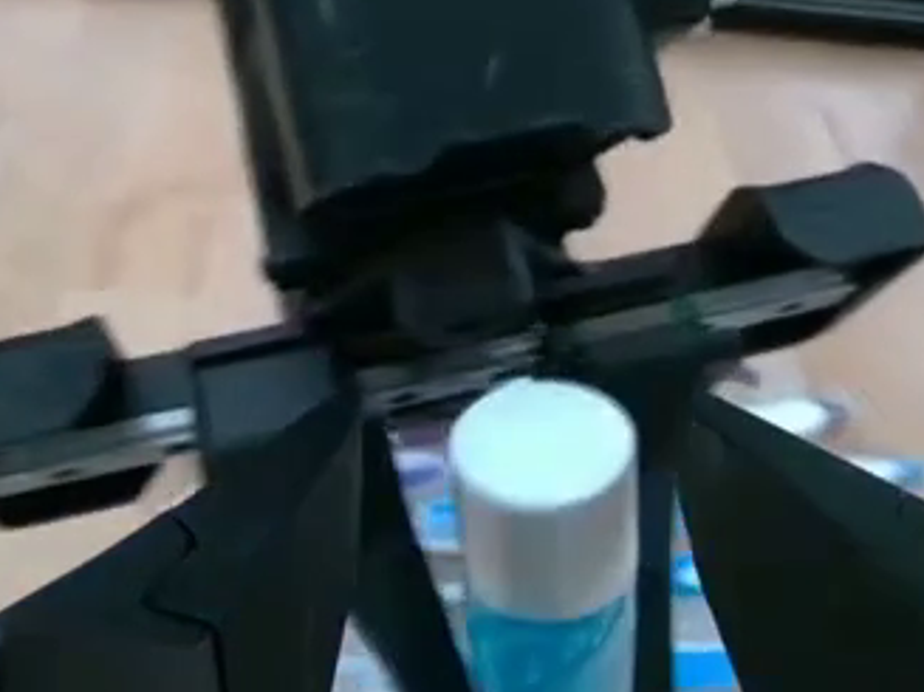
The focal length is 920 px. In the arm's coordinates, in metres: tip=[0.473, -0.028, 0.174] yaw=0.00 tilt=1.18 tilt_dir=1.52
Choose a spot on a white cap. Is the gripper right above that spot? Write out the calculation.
White cap: pixel (543, 475)
Spot straight below the gripper: (506, 451)
Error right in the picture: about 0.004 m
Error up in the picture: about -0.004 m
Picture right, in the arm's axes = (cos(yaw), sin(yaw)) = (cos(0.00), sin(0.00)) = (1.000, 0.000)
Picture up, in the arm's axes = (-sin(yaw), cos(yaw)) = (0.000, 1.000)
Move = error right * picture right + error up * picture up = 0.004 * (1.000, 0.000) + (-0.004) * (0.000, 1.000) = (0.004, -0.004) m
Target = tip + move = (0.473, -0.028) + (0.004, -0.004) = (0.477, -0.032) m
Distance to move = sqrt(0.004^2 + (-0.004)^2) = 0.006 m
Lined up (within 0.02 m)? 0.006 < 0.02, so yes
